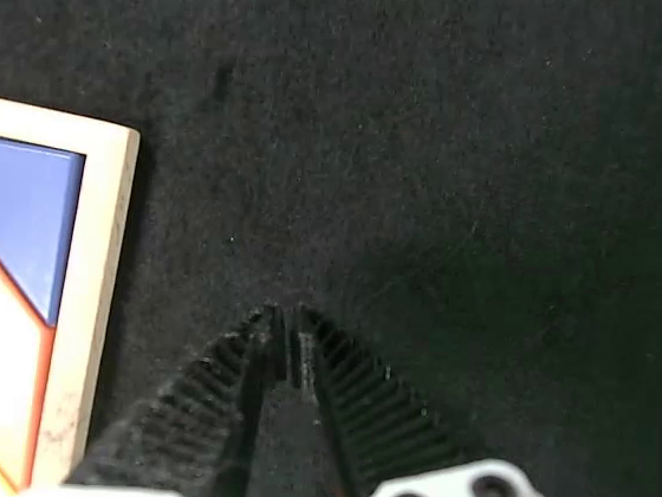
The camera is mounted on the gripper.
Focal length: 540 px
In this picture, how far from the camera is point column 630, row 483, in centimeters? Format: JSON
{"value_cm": 15.9}
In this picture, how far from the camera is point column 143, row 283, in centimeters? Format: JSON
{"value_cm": 15.4}
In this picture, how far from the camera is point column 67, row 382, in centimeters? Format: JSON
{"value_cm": 14.9}
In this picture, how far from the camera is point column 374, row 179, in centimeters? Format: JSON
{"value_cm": 15.3}
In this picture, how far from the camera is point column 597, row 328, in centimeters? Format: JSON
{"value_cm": 15.6}
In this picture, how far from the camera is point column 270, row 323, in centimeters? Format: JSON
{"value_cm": 12.2}
